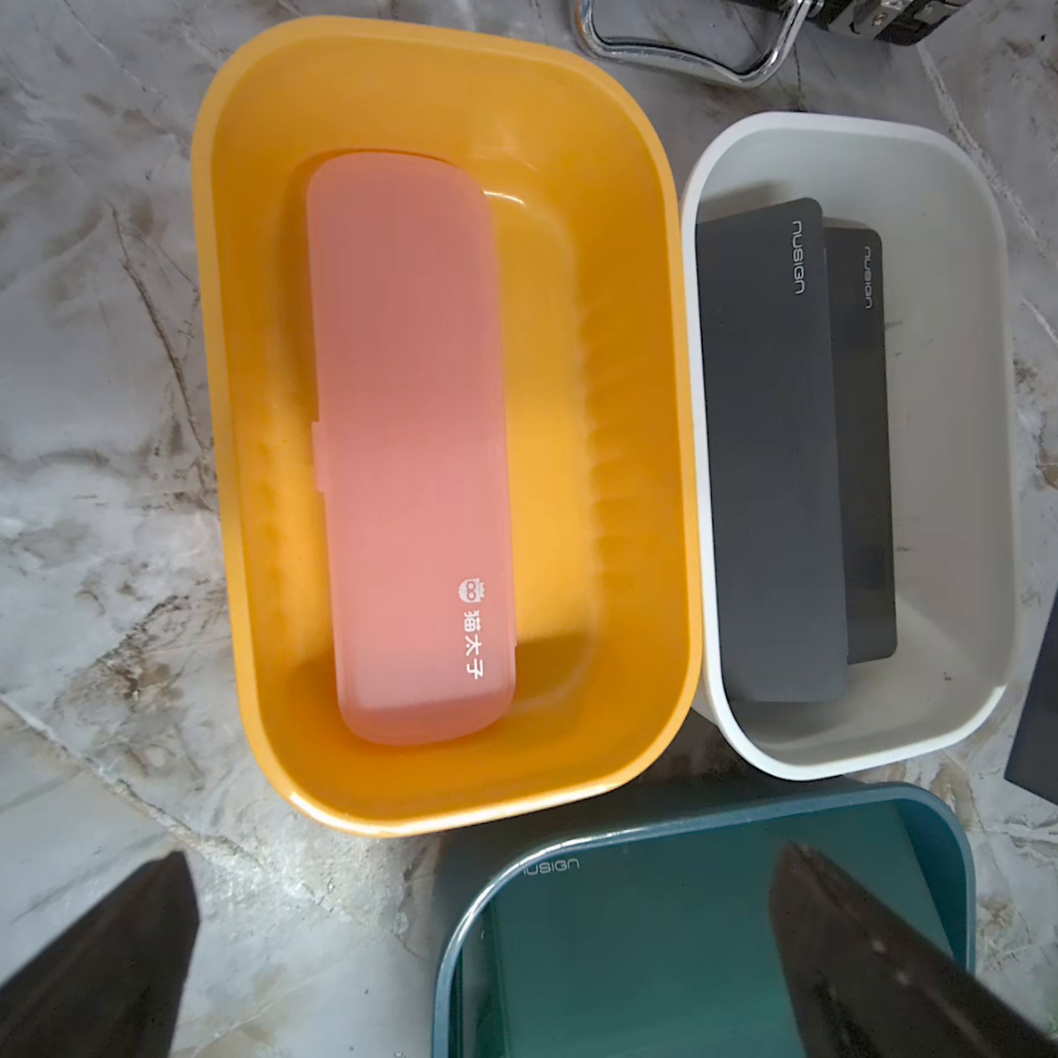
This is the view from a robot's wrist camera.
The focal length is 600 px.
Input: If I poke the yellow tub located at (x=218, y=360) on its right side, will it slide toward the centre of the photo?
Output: no
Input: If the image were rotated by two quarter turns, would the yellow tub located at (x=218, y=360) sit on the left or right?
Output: right
